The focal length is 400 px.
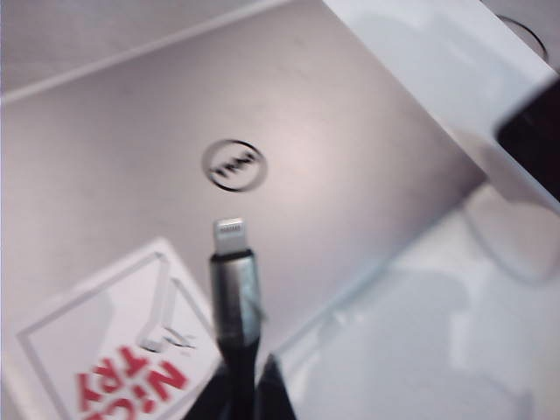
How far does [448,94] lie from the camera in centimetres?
36.4

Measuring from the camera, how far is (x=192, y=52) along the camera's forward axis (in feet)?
0.976

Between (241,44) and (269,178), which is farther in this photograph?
(241,44)

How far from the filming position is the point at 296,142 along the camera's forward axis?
285 millimetres

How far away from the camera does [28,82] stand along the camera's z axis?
104.5cm

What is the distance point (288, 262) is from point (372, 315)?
2.69 inches

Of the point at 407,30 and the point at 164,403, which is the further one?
the point at 407,30

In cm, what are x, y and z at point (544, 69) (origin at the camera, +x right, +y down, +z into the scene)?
(26.6, -14.7, 41.2)

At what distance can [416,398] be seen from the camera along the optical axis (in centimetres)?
24.6

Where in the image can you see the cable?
(232, 290)

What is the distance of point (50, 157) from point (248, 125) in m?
0.125

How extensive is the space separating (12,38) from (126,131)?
1.140 meters

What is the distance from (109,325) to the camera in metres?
0.211

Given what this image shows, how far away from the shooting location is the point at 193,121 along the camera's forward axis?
0.274 m

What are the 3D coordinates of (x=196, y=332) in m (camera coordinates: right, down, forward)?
(-0.050, 0.066, 0.219)

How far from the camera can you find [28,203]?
227 mm

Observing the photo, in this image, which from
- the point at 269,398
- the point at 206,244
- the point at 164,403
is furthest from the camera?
the point at 206,244

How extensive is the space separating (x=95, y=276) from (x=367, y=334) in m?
0.167
